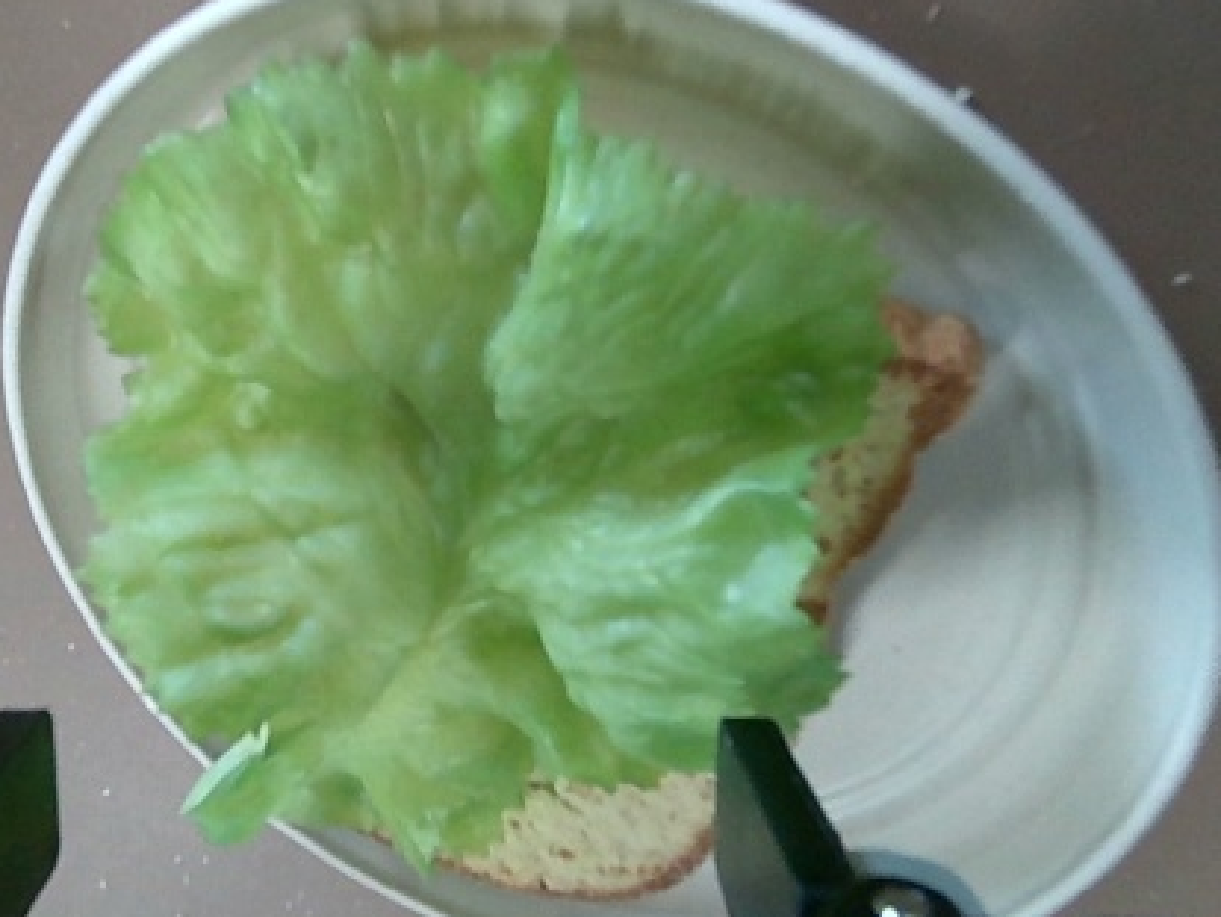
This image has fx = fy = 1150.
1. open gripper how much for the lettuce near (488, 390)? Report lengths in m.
0.090 m
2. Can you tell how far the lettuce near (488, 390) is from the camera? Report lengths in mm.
138 mm
